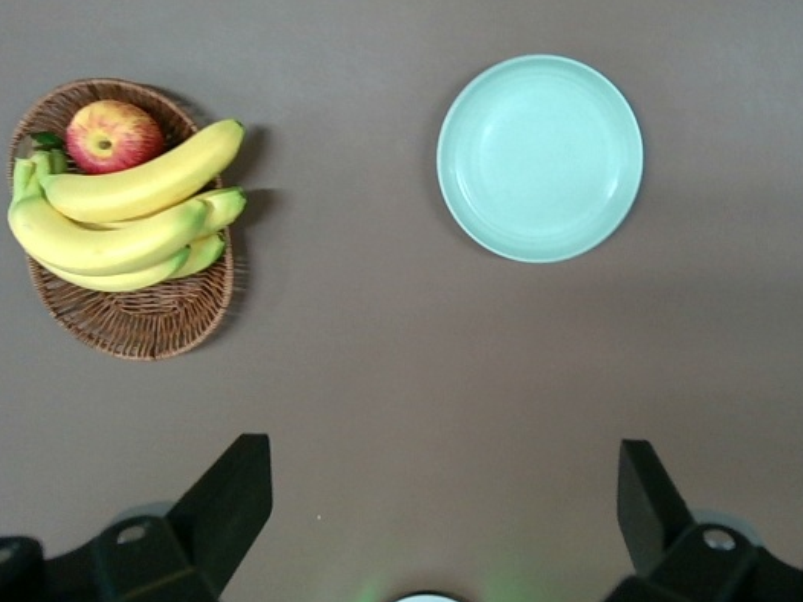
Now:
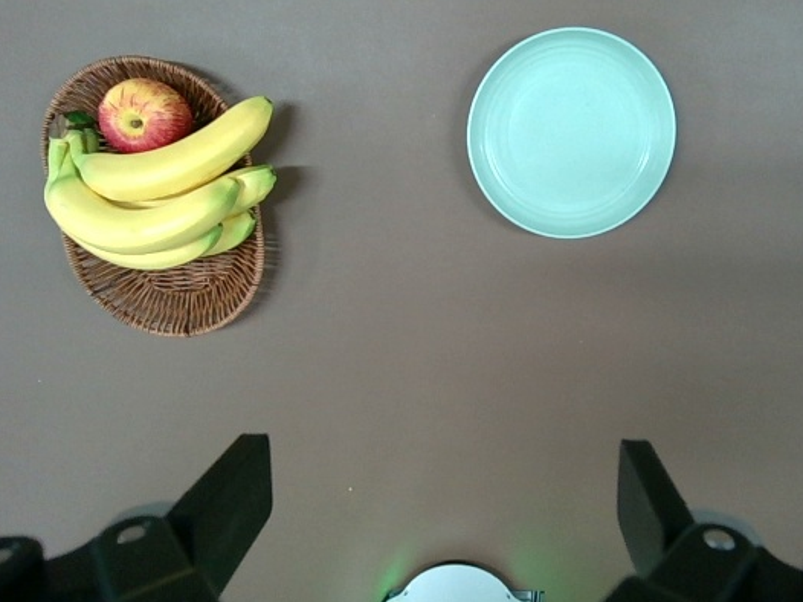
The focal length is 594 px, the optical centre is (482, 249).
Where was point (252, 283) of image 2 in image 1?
[221, 306]
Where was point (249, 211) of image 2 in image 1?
[218, 233]
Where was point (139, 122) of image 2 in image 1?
[108, 144]
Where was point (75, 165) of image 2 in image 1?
[41, 186]
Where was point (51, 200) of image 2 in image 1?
[14, 221]
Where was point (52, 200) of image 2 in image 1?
[16, 221]
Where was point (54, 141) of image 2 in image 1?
[20, 161]
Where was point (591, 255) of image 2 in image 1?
[562, 279]
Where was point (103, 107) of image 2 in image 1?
[71, 128]
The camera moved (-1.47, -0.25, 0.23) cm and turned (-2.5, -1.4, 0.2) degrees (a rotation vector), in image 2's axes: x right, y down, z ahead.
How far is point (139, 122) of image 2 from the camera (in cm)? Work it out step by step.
In image 1: (108, 144)
Lens distortion: small
With the camera's turn undone = (108, 144) rotated by (2.5, 1.4, -0.2) degrees = (124, 120)
Shift in x = 124 - 139 = -15 px
Pixels from centre = 124 - 482 = -358 px
Depth = (focal length · move right - pixels from centre · move ahead) / shift = (594 · (-1.47) - (-358) · 0.23) / (-15) = (-873.18 - (-82.34)) / (-15) = -790.84 / (-15) = 52.7 cm
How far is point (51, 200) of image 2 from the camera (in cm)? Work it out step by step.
In image 1: (14, 221)
Lens distortion: small
With the camera's turn undone = (14, 221) rotated by (2.5, 1.4, -0.2) degrees = (36, 197)
Shift in x = 36 - 51 = -15 px
Pixels from centre = 36 - 482 = -446 px
Depth = (focal length · move right - pixels from centre · move ahead) / shift = (594 · (-1.47) - (-446) · 0.23) / (-15) = (-873.18 - (-102.58)) / (-15) = -770.6 / (-15) = 51.4 cm
